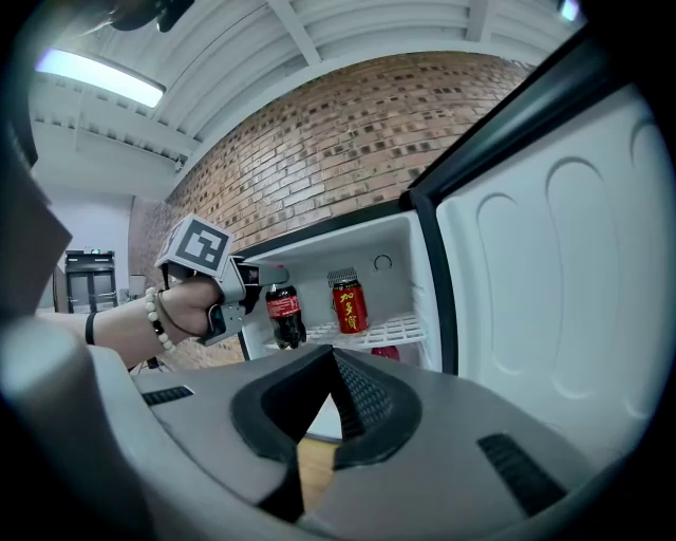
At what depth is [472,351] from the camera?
4.62 inches

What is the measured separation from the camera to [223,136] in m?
0.919

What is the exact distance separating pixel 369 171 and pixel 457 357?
713 millimetres

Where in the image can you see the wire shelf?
(391, 332)

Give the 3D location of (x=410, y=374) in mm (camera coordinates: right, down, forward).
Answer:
(35, 52, 66)

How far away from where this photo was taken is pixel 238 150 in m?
0.862

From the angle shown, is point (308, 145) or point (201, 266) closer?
point (201, 266)

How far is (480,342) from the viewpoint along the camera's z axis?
113 mm

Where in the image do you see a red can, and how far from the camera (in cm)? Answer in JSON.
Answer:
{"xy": [351, 304], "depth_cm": 31.4}

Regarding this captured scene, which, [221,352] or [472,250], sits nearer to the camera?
[472,250]

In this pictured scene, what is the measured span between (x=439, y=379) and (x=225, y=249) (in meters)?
0.237

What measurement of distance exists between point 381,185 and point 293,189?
17.01 inches

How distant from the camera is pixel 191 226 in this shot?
0.146m

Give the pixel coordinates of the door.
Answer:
[549,296]

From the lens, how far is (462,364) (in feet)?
0.405

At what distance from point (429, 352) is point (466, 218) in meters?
0.218

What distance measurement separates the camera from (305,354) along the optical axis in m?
0.088

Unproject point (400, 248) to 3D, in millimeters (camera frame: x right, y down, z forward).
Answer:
(158, -48, 386)

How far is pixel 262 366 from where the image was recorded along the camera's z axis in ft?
0.238

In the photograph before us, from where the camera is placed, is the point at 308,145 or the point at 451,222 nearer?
the point at 451,222
